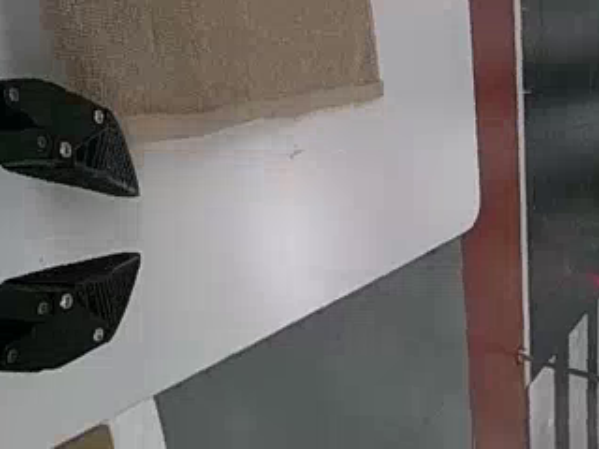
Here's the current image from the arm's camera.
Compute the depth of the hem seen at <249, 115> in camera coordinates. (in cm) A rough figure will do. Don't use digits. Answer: twenty-nine centimetres
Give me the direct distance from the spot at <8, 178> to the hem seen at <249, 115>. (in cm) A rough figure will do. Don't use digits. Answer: sixteen centimetres
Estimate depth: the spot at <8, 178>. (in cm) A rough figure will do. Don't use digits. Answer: twenty centimetres
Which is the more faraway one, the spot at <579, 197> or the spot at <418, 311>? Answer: the spot at <579, 197>
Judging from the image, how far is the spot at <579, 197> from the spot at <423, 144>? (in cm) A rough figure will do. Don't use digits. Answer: four hundred centimetres
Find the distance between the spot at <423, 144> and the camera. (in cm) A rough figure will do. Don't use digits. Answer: forty-six centimetres
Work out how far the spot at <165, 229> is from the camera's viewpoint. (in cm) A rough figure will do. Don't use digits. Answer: twenty-six centimetres
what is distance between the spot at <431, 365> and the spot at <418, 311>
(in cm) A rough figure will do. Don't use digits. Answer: thirty-four centimetres
